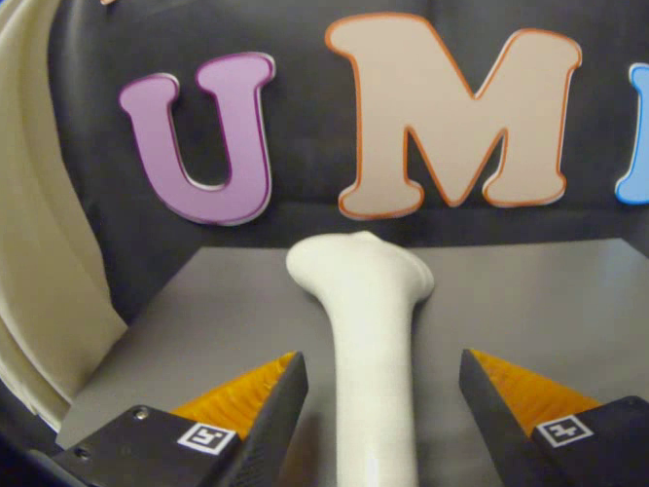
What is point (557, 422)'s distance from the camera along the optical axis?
0.201 feet

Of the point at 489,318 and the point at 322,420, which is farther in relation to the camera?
the point at 489,318

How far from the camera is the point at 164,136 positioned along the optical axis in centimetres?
43.4

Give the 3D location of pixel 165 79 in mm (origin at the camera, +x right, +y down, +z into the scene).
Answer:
(-256, -270, 376)

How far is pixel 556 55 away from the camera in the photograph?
273 millimetres

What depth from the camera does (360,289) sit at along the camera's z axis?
182 mm

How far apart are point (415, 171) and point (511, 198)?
0.153m

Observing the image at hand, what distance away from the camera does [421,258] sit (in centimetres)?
29.5

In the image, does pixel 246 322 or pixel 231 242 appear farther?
pixel 231 242

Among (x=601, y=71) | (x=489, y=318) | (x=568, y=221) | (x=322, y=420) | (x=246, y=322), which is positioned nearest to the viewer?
(x=322, y=420)

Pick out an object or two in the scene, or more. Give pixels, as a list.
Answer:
- white garment steamer (374,374)

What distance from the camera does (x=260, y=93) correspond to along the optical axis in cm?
37.5

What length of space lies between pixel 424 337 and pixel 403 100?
1.033 ft

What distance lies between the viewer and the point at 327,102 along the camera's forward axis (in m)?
0.368

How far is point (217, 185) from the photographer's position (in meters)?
0.473

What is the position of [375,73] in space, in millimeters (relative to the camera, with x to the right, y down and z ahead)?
(52, -237, 333)

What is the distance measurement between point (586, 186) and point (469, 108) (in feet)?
0.815
